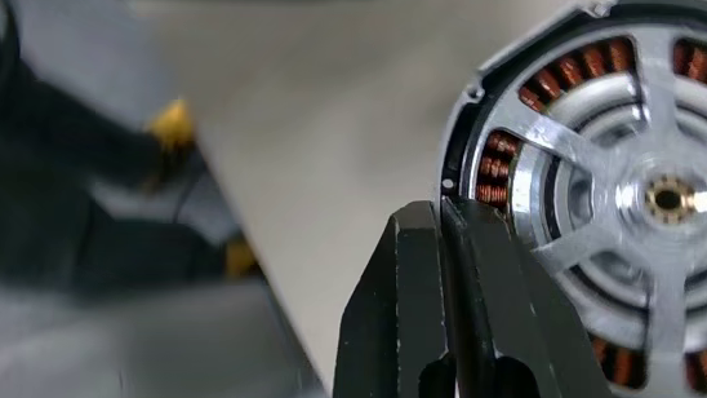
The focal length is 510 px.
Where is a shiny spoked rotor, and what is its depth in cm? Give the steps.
Pixel: (630, 136)
Endpoints: (619, 0), (619, 396)
Size in pixels = 396 - 0 = 396 px
Real size ≈ 7.1 cm
Distance from the camera = focal length * real size / size in pixels = 510 * 7.1 / 396 = 9.1 cm
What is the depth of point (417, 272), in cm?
7.1
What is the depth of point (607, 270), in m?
0.090
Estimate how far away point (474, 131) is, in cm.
9.9
